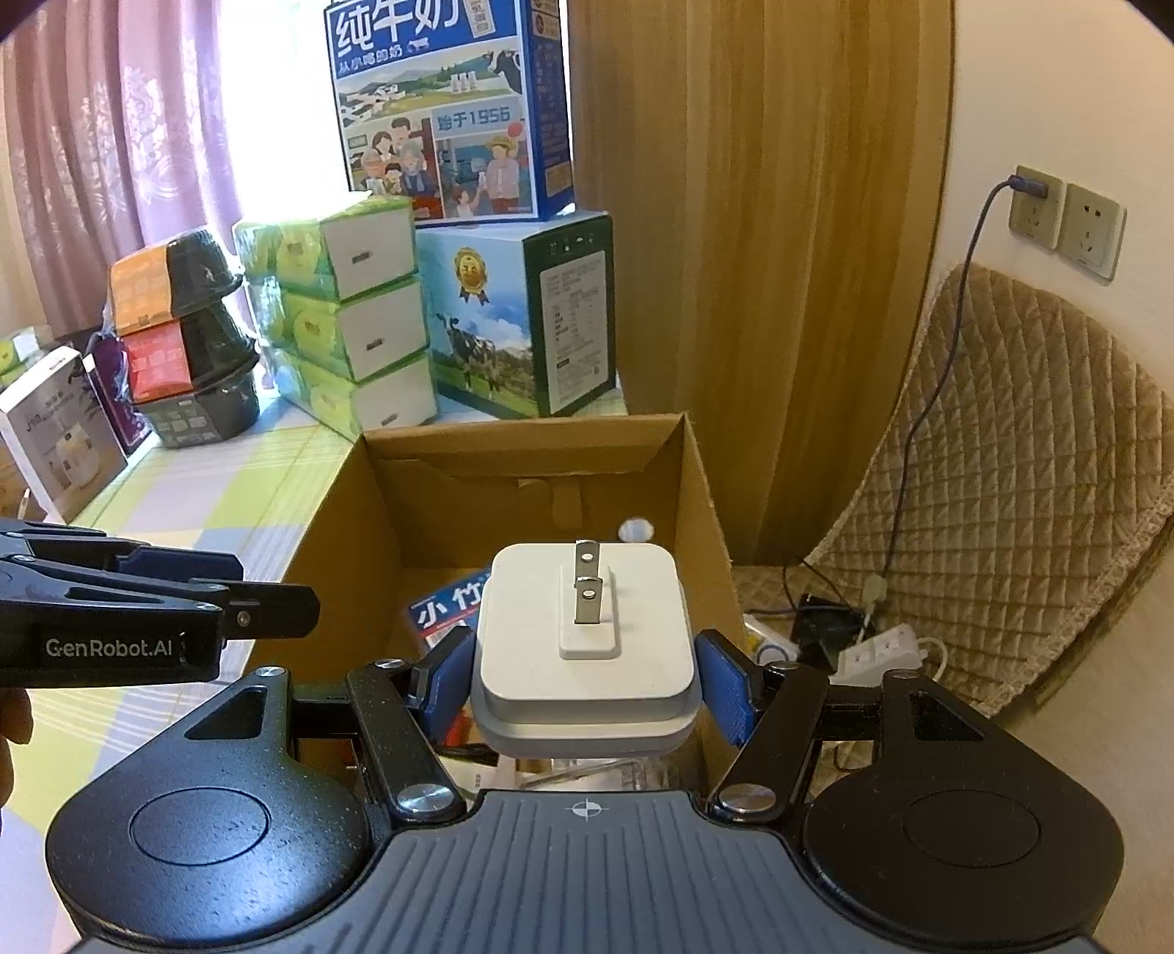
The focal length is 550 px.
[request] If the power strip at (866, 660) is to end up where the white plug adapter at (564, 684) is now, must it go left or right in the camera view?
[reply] left
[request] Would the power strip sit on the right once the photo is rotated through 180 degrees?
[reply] no
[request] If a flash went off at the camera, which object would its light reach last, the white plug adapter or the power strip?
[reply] the power strip
